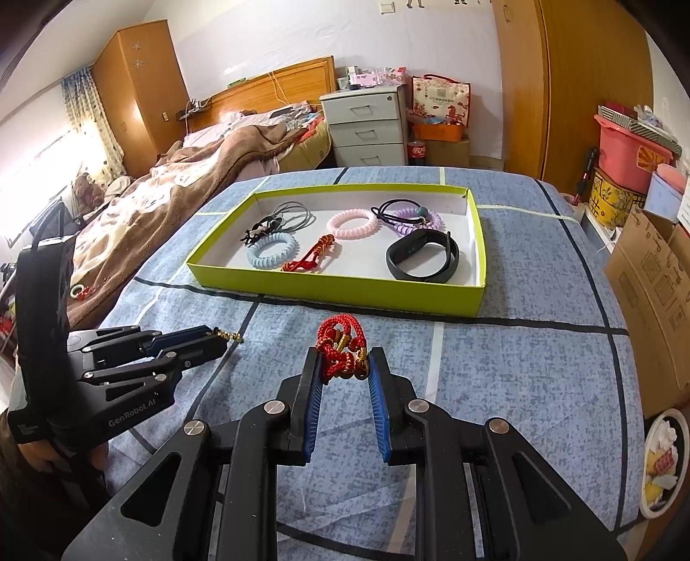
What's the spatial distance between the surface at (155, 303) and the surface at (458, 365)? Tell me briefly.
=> Straight line: 0.320 m.
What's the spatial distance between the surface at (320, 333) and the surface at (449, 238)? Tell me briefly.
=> Straight line: 0.149 m.
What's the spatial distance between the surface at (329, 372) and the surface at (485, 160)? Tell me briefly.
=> Straight line: 1.855 m.
